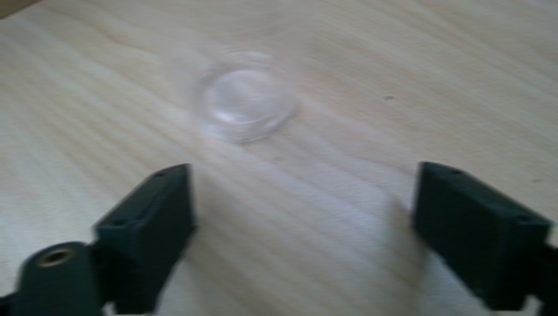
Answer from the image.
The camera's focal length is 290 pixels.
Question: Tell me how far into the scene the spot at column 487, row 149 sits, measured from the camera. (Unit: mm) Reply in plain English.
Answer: The spot at column 487, row 149 has a depth from the camera of 116 millimeters.

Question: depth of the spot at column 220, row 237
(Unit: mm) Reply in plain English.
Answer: The range from the camera to the spot at column 220, row 237 is 99 millimeters.

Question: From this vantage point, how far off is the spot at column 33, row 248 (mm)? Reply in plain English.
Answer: The spot at column 33, row 248 is at a depth of 98 millimeters.

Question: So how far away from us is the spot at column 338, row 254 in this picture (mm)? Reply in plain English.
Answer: The spot at column 338, row 254 lies at roughly 96 millimeters from the camera.

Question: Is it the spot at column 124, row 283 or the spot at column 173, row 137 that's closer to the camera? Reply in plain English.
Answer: Between the spot at column 124, row 283 and the spot at column 173, row 137, the one closer to the camera is the spot at column 124, row 283.

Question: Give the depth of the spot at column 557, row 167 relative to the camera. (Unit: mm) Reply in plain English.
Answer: The distance between the camera and the spot at column 557, row 167 comes out to 112 millimeters.

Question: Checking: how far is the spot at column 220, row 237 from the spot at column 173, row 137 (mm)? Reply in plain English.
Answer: As the crow flies, the spot at column 220, row 237 to the spot at column 173, row 137 is 48 millimeters.

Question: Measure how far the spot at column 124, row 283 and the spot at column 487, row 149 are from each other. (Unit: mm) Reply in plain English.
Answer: As the crow flies, the spot at column 124, row 283 to the spot at column 487, row 149 is 134 millimeters.

